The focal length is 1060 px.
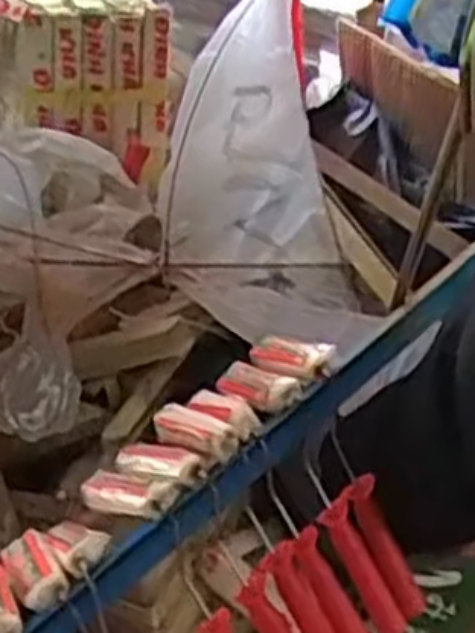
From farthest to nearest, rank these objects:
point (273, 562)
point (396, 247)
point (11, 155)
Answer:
1. point (396, 247)
2. point (11, 155)
3. point (273, 562)

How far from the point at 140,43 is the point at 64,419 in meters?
0.37

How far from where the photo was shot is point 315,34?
3.670 ft

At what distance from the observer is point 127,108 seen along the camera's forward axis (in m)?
1.01

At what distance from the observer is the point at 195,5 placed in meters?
1.19

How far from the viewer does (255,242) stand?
90.9 centimetres

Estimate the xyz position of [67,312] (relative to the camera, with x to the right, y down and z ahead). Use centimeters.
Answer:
(-13.5, -0.3, 84.9)

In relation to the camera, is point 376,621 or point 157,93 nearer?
point 376,621

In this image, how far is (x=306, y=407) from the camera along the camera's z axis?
2.199 ft

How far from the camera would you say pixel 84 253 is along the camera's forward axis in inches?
33.79

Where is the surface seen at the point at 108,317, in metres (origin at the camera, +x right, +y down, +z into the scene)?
(-0.116, 0.001, 0.965)

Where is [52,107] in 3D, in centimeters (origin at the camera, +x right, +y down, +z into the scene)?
(-17.0, -19.3, 98.1)

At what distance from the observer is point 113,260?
2.831ft

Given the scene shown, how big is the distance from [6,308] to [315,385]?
286 millimetres

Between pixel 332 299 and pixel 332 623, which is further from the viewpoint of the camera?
pixel 332 299

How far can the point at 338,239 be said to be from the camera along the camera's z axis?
95.2cm

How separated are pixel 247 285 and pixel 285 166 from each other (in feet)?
0.38

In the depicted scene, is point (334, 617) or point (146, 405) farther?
point (146, 405)

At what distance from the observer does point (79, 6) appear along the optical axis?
3.217 feet

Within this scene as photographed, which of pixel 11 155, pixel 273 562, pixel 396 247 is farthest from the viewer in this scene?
pixel 396 247

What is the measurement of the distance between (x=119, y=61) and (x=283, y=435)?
471mm

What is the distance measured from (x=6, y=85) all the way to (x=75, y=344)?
0.28 meters

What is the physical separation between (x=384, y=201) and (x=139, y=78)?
25.9cm
